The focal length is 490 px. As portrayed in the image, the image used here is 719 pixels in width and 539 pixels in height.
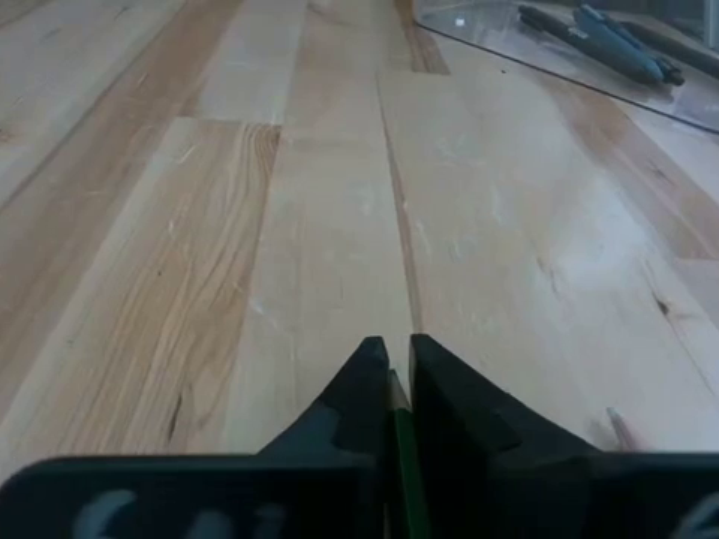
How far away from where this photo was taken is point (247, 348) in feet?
0.465

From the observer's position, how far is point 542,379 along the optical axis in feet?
0.476

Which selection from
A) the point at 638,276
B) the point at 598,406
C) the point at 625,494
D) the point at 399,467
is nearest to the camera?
the point at 625,494

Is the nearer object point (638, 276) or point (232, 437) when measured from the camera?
point (232, 437)

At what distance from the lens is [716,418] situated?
14.3 centimetres

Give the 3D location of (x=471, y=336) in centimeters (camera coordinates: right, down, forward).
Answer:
(3.5, 2.1, 15.4)

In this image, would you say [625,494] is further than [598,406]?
No

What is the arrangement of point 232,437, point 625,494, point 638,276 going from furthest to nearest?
point 638,276, point 232,437, point 625,494

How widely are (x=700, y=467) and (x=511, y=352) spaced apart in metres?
0.119

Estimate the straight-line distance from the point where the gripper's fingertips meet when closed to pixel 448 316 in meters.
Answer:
0.054

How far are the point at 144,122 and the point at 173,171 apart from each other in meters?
0.048

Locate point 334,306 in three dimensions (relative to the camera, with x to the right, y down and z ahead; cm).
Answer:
(-0.8, 1.2, 15.7)

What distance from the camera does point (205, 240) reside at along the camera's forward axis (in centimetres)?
17.3

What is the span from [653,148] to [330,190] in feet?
0.670

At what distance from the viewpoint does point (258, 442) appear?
0.120m

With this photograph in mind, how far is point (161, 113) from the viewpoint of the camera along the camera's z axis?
0.787 feet

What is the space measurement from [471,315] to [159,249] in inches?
4.28

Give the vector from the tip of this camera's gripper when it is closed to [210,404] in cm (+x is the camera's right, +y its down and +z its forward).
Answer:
(-4.7, 1.6, 1.7)

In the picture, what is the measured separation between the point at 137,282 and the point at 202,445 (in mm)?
63

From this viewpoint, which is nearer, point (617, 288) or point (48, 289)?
point (48, 289)

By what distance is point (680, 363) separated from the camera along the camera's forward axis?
0.157 m

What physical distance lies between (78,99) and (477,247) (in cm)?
20.9

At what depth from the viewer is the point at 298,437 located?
0.062m

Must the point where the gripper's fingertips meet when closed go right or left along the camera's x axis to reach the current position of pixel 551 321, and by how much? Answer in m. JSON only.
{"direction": "right", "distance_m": 0.057}

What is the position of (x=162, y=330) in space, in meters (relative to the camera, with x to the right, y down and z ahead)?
(-0.058, 0.018, 0.142)

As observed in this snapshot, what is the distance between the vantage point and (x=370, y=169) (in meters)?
0.225

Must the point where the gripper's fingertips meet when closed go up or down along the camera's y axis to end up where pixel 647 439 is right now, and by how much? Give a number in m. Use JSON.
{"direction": "down", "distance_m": 0.027}
